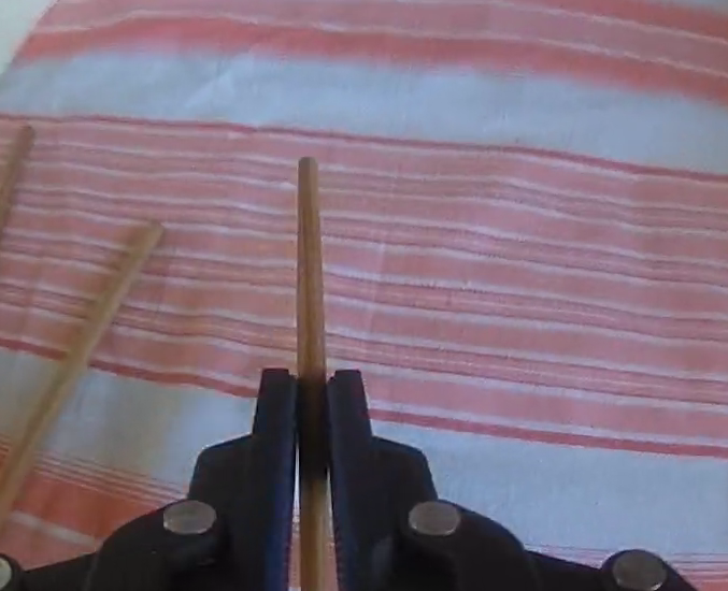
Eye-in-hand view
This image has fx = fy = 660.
Between the spot at pixel (190, 208) and the spot at pixel (608, 377), the one that comes first in depth is the spot at pixel (608, 377).
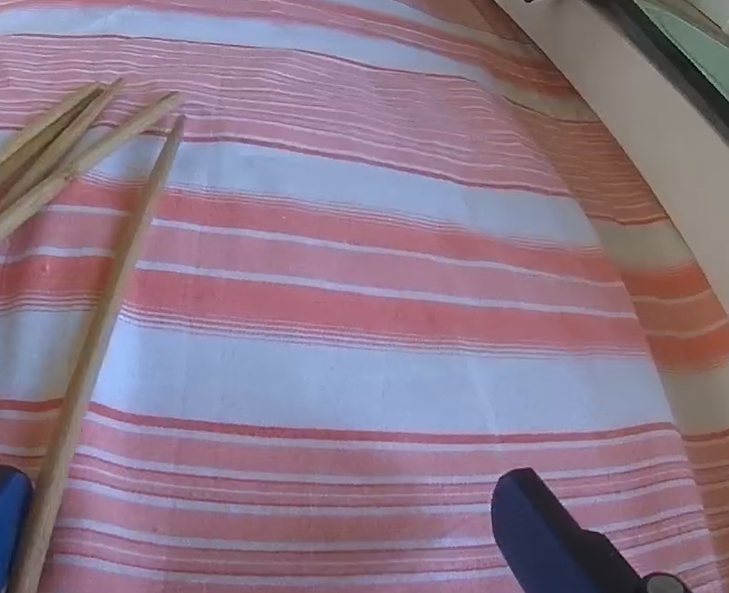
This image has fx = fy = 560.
Between the spot at pixel (502, 230) and the spot at pixel (539, 430), the one that comes first in depth is the spot at pixel (539, 430).
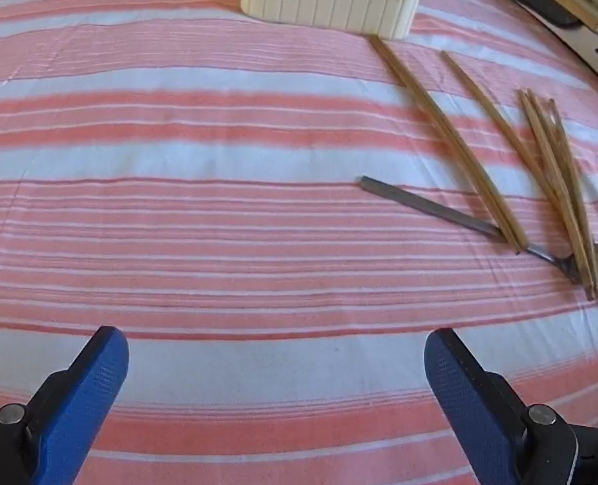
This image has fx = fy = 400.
Between the spot at pixel (352, 402) and the spot at pixel (209, 118), the one that comes first in depth is the spot at pixel (352, 402).
